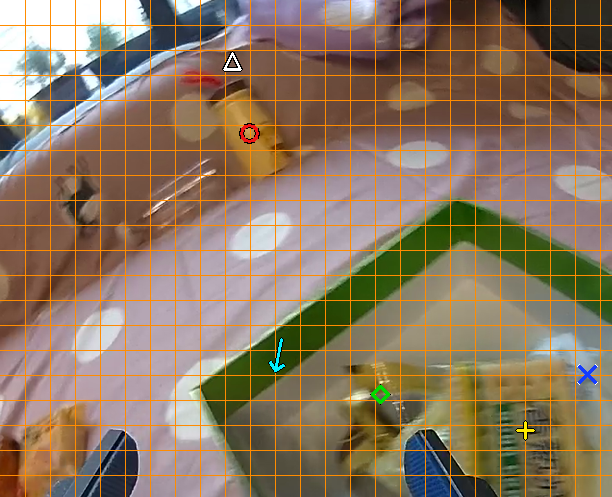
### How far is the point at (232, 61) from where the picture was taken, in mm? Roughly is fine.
544 millimeters.

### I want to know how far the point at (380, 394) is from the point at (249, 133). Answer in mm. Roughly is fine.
415 millimeters.

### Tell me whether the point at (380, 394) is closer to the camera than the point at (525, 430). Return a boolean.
False

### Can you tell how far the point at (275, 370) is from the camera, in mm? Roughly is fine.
226 millimeters.

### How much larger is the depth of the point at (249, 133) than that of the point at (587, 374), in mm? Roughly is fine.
366 millimeters.

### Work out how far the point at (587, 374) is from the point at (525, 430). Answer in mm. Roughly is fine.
51 millimeters.

